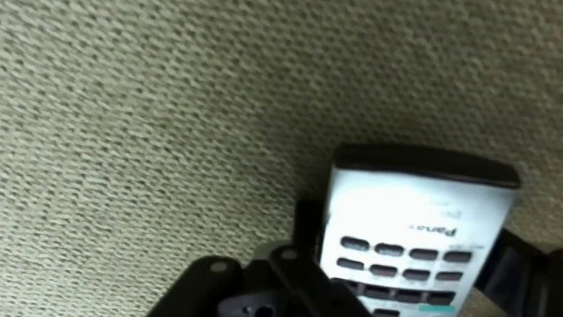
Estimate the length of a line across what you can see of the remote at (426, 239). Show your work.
Actual size: about 5.1 cm
Edges: (322, 221), (491, 251)
Size in the image = sqrt((491 - 322)^2 + (251 - 221)^2) = 172 px
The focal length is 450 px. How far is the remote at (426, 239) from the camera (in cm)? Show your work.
Distance = focal length * actual size / size in the image = 450 * 5.1 / 172 = 13.3 cm
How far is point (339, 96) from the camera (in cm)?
14.5
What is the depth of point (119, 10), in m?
0.125
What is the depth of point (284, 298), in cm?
11.2
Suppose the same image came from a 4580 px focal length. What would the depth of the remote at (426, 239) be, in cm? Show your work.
Distance = focal length * actual size / size in the image = 4580 * 5.1 / 172 = 135.8 cm
